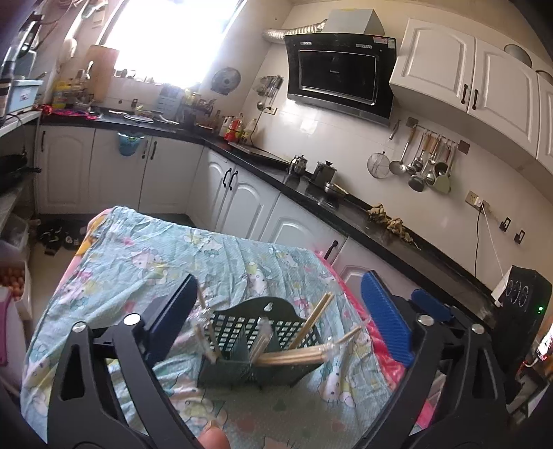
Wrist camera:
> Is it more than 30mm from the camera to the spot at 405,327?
yes
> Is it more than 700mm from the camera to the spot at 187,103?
yes
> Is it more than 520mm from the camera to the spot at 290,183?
yes
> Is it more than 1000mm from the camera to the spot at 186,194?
yes
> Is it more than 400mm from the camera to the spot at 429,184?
yes
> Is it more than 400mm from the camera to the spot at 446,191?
yes
